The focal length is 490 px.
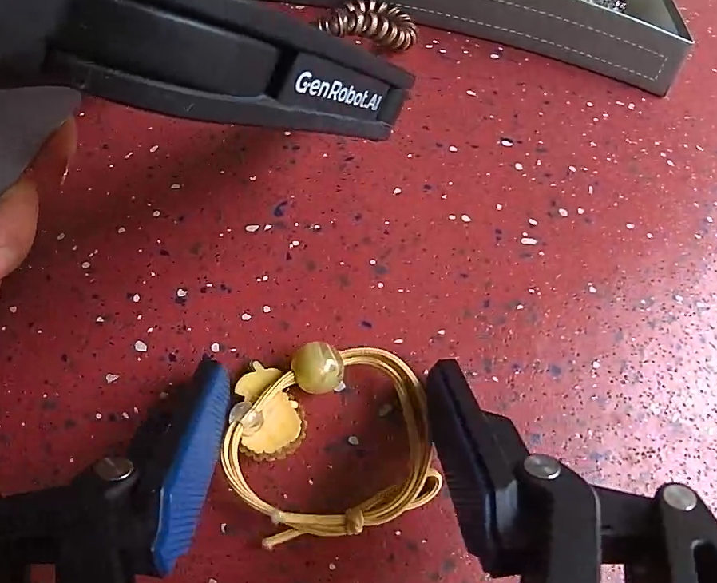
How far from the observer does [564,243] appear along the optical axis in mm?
156

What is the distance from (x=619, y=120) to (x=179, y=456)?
0.212 metres

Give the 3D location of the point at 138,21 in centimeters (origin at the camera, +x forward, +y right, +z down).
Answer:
(5.6, -3.1, -3.8)

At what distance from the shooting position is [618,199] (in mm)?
167

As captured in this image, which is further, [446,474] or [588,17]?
[588,17]

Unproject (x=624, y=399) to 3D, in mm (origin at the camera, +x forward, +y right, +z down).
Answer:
(132, 81, 34)

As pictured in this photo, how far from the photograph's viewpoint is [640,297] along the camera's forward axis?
14.8 cm

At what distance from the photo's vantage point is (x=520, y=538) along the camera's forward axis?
0.071m

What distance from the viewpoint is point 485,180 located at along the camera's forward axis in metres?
0.166

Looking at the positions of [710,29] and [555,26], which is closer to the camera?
[555,26]

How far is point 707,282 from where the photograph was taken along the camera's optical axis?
6.01 inches

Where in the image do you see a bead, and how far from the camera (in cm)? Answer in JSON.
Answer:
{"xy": [318, 368], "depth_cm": 12.0}

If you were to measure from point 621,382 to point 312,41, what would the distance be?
12.8cm

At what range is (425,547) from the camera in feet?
0.366

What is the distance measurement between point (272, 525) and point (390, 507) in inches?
1.16

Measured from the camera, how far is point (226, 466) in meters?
0.113

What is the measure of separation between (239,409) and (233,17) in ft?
0.294

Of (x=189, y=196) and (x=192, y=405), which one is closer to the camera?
(x=192, y=405)
